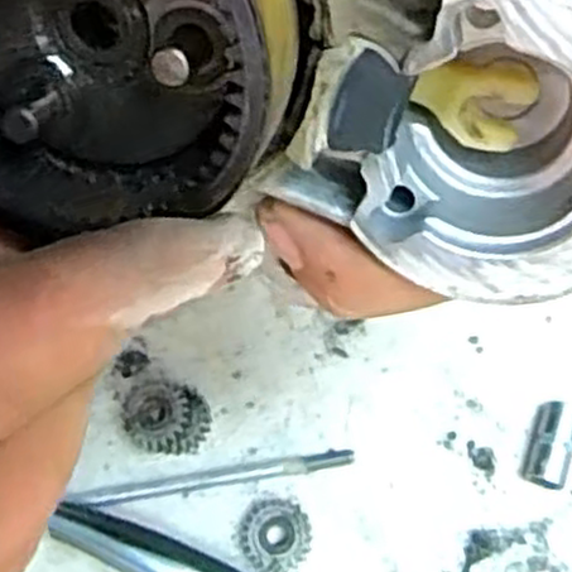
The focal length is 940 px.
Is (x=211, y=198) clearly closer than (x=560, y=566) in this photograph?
Yes

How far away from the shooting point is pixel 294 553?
0.28m

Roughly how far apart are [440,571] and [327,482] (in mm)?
42

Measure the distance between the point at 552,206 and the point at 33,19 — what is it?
0.09 metres

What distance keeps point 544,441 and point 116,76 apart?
0.20 metres

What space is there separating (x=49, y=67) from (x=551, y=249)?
0.264 ft

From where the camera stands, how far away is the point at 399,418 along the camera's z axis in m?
0.31

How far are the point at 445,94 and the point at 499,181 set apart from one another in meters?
0.02

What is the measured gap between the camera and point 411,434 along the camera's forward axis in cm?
30.4

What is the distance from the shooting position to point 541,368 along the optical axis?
0.31 m

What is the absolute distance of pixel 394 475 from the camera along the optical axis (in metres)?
0.30

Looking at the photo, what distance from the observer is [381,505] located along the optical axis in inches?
11.63

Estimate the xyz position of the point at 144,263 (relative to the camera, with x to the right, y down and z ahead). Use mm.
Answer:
(-18, -3, 121)

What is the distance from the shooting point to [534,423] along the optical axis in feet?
0.99

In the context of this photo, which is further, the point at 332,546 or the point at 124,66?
the point at 332,546

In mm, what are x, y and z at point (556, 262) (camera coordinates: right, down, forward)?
(42, -4, 146)

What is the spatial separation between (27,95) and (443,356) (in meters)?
0.20

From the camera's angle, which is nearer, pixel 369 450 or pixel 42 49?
pixel 42 49

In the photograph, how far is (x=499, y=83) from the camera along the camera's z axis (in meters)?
0.15

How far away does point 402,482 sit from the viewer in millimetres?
298

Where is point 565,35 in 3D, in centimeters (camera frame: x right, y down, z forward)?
(3.8, -3.4, 12.7)
